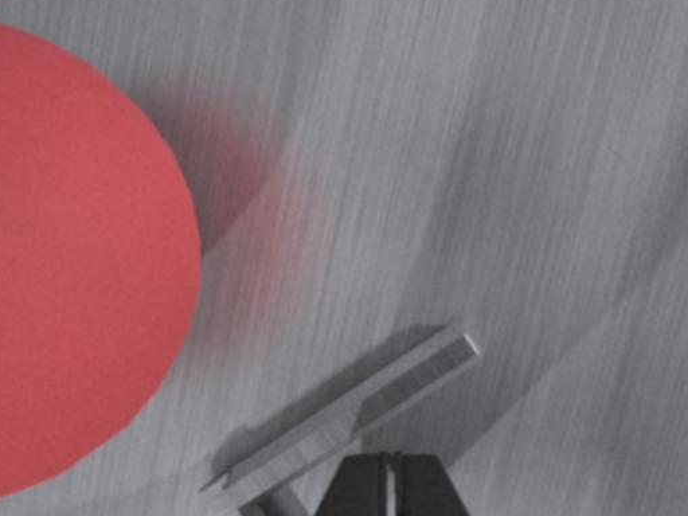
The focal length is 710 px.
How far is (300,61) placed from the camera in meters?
0.106

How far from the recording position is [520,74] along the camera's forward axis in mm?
101

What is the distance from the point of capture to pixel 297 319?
0.110 metres

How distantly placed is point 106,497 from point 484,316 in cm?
6.9

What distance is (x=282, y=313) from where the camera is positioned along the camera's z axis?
0.362 ft

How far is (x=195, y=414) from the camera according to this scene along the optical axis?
11.4 centimetres

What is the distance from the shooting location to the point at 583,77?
99 mm

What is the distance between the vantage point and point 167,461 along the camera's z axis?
116 millimetres

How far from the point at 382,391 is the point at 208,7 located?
0.207 ft

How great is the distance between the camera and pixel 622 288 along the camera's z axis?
3.99 inches

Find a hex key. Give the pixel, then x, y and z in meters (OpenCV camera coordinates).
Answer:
(328, 440), at (-0.002, 0.027, 0.105)

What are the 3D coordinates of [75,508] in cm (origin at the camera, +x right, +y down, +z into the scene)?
(-4.4, 4.2, 11.9)

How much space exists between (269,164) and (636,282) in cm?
5.7

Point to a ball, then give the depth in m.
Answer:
[53, 260], 0.066 m

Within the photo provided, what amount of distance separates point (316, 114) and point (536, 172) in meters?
0.034

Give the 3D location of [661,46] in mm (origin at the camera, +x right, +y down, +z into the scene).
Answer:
(45, -30, 97)
